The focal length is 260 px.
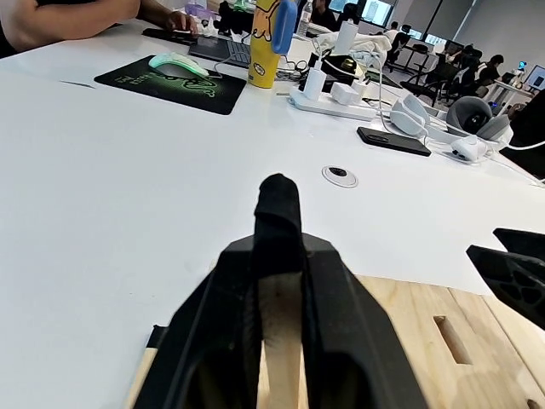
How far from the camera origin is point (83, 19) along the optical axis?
0.60 m

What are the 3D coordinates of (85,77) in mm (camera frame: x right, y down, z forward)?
(-337, -256, 451)

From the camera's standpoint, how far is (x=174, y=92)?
50.2cm

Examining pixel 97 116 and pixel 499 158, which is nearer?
pixel 97 116

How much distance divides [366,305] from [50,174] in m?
0.32

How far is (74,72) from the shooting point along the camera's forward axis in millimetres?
461

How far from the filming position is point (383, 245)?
11.63 inches

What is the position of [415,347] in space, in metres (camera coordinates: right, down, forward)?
(0.095, 0.086, 0.179)

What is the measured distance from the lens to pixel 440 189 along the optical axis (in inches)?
17.80

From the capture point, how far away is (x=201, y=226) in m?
0.25

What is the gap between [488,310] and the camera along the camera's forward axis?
227 millimetres

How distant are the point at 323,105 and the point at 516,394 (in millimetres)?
610

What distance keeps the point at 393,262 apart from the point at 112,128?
0.39m

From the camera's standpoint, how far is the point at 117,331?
165mm

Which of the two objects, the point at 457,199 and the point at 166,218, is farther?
the point at 457,199

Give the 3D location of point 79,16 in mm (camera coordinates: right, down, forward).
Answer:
(-467, -488, 597)

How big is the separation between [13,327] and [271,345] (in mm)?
174

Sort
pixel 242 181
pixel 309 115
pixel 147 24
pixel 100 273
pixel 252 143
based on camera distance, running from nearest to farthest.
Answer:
pixel 100 273 → pixel 242 181 → pixel 252 143 → pixel 309 115 → pixel 147 24

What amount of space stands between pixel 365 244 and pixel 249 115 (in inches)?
14.25

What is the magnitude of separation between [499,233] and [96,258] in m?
0.32

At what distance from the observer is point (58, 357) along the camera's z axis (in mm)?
147

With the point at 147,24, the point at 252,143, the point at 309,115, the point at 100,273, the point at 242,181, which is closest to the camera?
the point at 100,273

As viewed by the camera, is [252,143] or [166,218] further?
[252,143]
